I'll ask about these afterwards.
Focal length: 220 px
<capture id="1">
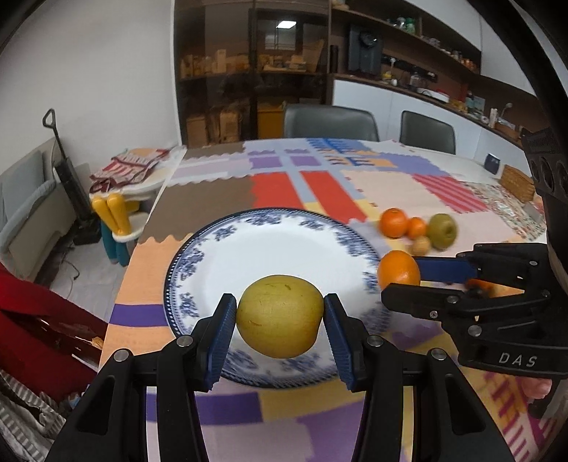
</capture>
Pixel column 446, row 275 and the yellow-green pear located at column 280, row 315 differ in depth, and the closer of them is the yellow-green pear located at column 280, row 315.
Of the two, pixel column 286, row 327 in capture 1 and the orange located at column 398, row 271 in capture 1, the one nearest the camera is pixel column 286, row 327 in capture 1.
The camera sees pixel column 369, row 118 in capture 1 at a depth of 722 mm.
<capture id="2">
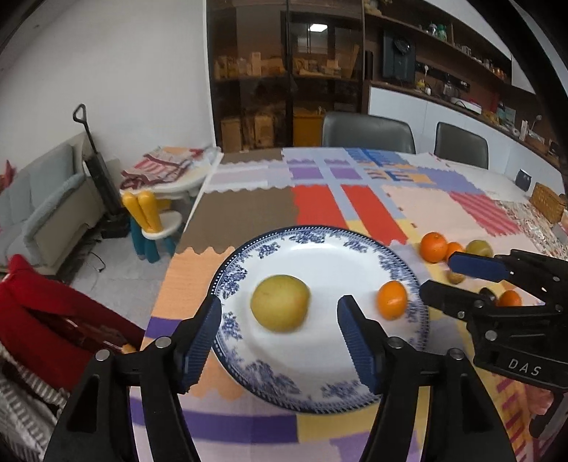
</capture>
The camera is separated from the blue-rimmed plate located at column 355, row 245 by 264 mm.
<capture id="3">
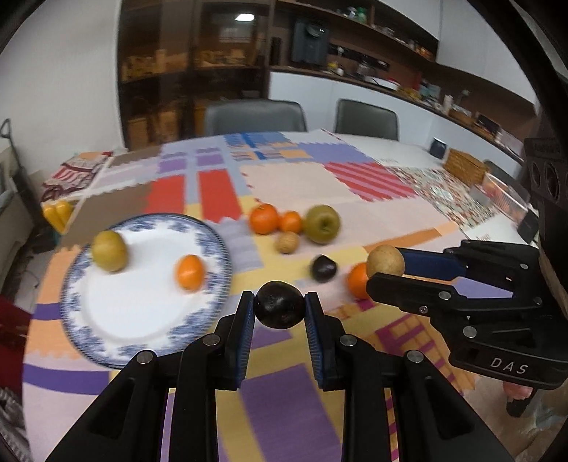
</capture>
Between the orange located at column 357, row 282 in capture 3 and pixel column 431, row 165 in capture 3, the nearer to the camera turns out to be the orange located at column 357, row 282 in capture 3.
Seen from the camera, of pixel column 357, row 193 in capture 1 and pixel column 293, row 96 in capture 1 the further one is pixel column 293, row 96 in capture 1.
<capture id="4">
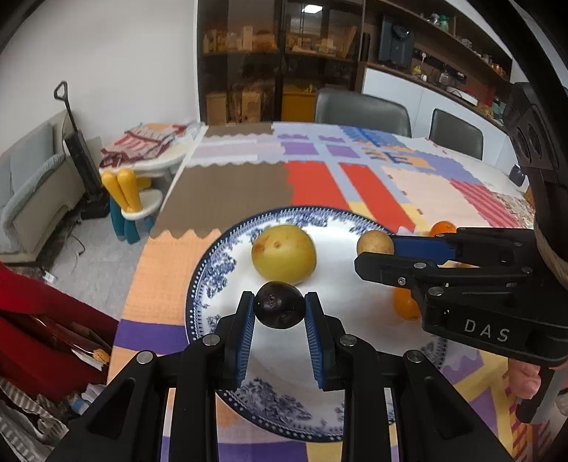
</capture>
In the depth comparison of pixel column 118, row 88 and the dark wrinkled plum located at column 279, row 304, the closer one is the dark wrinkled plum located at column 279, row 304.
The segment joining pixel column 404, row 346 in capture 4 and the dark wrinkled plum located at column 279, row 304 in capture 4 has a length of 113 mm.
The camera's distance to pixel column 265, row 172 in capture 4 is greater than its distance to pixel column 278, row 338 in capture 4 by 186 mm.
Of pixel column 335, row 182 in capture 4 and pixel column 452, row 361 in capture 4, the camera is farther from pixel column 335, row 182 in capture 4.
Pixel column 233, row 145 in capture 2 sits 1259 mm from the camera.
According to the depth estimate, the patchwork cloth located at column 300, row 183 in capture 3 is 418 mm from the camera.
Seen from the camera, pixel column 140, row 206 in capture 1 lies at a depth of 1126 mm.
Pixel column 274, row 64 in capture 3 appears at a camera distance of 1148 mm.
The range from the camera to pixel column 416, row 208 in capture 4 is 293 mm.
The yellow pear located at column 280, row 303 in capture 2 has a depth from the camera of 165 mm.
